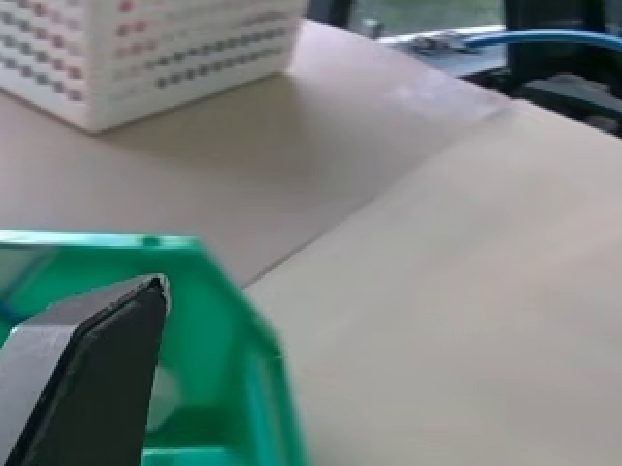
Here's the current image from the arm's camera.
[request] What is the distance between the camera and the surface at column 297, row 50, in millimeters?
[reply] Roughly 740 millimeters.
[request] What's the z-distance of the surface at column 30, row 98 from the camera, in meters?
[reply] About 0.537 meters from the camera.
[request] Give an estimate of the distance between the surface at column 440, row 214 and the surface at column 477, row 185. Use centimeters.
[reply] roughly 6.3 centimeters
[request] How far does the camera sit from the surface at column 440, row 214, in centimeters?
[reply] Depth: 52.4 centimeters.
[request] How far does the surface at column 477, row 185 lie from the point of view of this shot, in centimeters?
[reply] 57.2 centimeters or so.
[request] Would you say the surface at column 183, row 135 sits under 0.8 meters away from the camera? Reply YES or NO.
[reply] YES.
